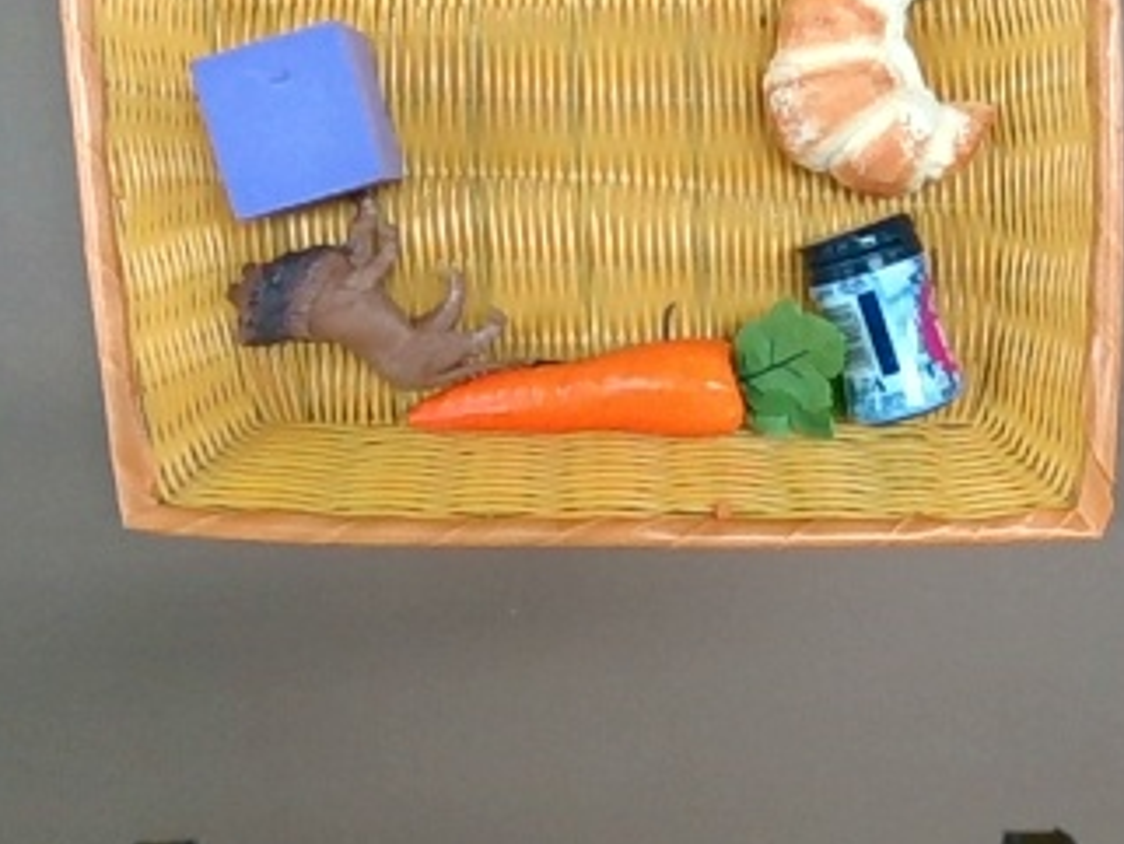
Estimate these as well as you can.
If the croissant were nudged away from the picture's centre line, which way would it travel, right or left? Answer in JSON.
=> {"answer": "right"}
If this shot were displayed mirrored, like a selfie preview, is the croissant on the right or left of the purple cube at 295,117? Answer in JSON.
=> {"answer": "left"}
Measured horizontally, which side edge of the photo is a longer distance from the purple cube at 295,117: right or left? Answer in JSON.
=> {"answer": "right"}
